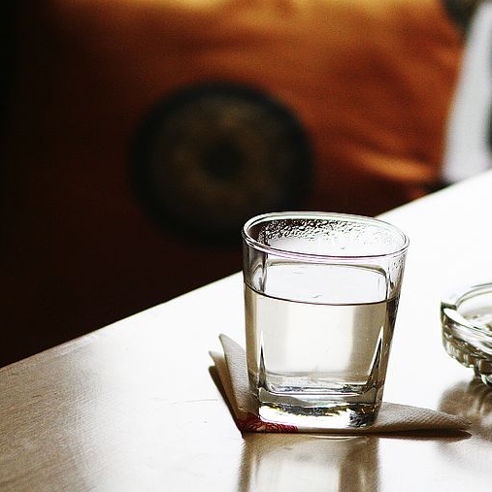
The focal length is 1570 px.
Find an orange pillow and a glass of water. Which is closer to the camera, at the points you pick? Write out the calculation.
Orange pillow: at (199, 130), depth ≈ 142.2 cm
Glass of water: at (319, 315), depth ≈ 69.7 cm
Comparison: 69.7 < 142.2
Answer: glass of water
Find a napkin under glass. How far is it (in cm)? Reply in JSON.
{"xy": [381, 424], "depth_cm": 70.7}
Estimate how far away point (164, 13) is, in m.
1.437
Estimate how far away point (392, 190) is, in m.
1.399
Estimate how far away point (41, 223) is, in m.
1.420
